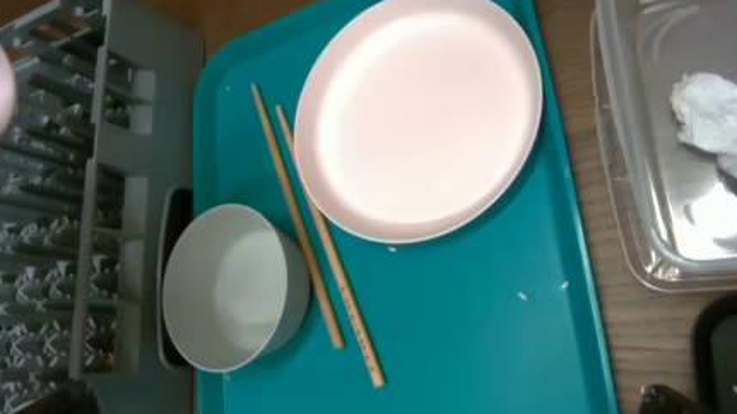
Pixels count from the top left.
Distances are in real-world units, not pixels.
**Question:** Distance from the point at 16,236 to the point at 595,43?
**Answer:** I get 57.5 centimetres.

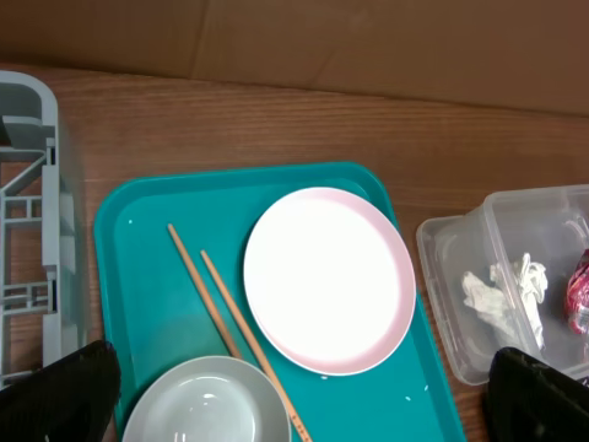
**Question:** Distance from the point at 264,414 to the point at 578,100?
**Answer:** I get 67.0 centimetres.

